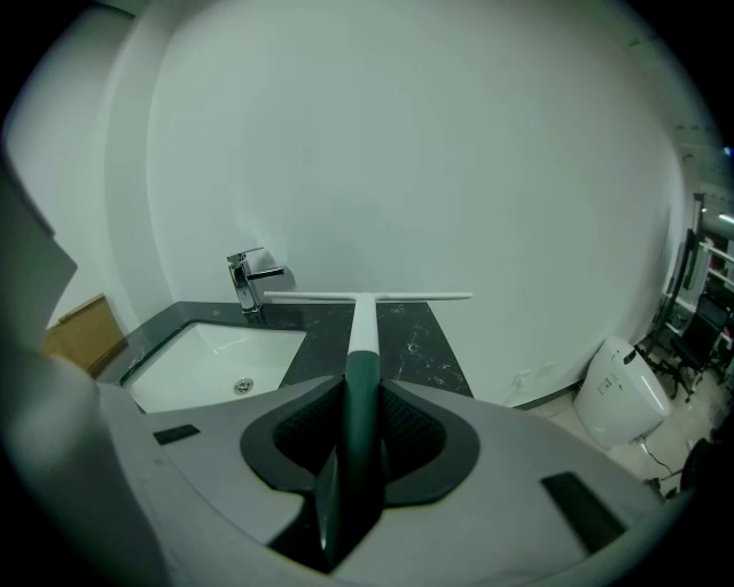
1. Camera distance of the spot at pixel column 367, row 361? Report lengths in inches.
About 4.4 in.
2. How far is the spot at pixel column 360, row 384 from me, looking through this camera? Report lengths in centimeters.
About 10.3 cm.
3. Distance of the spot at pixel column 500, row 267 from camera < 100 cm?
Yes.
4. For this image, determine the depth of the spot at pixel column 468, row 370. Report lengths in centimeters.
About 56.5 cm.
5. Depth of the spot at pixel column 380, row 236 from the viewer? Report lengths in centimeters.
About 40.9 cm.
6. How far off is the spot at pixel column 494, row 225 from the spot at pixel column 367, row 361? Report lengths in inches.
About 18.7 in.
